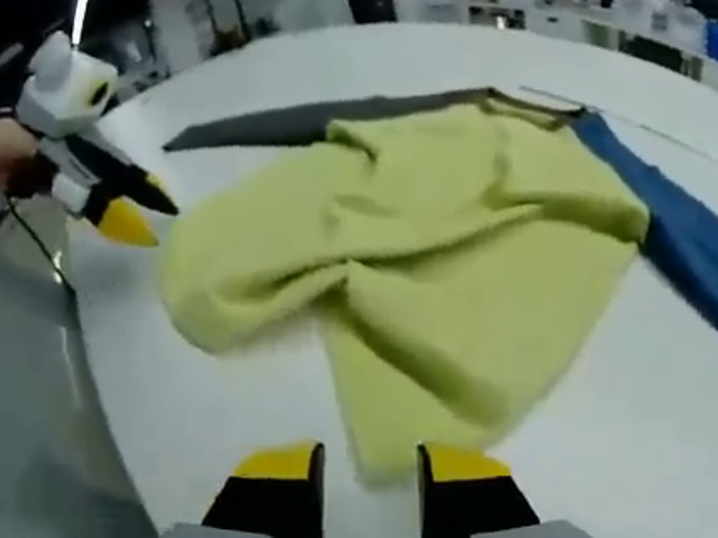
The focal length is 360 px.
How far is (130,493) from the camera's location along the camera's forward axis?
149 millimetres

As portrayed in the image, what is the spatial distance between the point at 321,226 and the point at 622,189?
22.3 cm

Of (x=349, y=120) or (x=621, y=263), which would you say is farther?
(x=349, y=120)

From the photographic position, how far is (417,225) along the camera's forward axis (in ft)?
0.677

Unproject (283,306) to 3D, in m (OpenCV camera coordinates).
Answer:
(-0.040, 0.019, 0.185)

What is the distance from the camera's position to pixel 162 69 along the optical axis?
446.5 centimetres

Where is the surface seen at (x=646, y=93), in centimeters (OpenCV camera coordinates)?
(48.3, -30.9, 40.4)

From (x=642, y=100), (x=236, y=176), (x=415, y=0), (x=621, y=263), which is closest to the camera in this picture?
(x=621, y=263)

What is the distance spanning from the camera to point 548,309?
16.6 cm

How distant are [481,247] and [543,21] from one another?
2368 mm

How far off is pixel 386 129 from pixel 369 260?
196mm

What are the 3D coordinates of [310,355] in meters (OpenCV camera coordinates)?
(-0.025, 0.044, 0.179)

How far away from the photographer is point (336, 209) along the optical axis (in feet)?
0.824

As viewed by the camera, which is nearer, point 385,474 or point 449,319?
point 385,474

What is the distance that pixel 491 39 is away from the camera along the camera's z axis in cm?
71.2

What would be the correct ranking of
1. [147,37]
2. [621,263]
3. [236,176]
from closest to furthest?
[621,263]
[236,176]
[147,37]

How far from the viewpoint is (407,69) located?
542 mm

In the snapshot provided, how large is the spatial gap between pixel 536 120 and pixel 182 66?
6.218 metres

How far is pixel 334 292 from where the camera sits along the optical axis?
0.665ft

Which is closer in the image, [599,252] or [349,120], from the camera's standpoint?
[599,252]

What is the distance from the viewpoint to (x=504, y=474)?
78mm

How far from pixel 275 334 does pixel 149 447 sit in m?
0.099

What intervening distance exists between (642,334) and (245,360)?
21.9 centimetres
